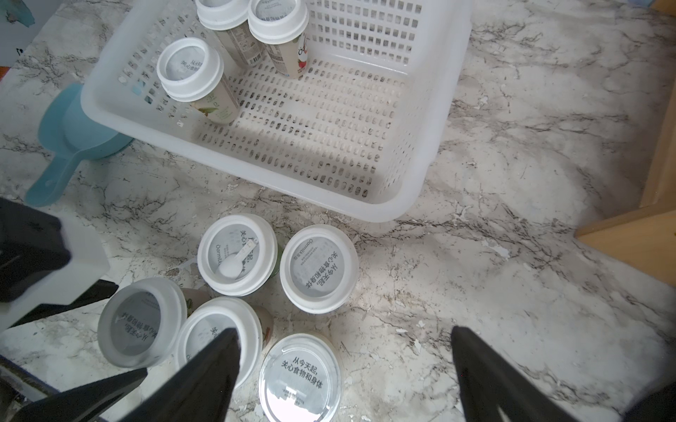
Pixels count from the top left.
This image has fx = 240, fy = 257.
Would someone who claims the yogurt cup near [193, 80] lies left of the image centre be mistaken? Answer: no
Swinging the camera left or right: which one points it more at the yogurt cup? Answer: left
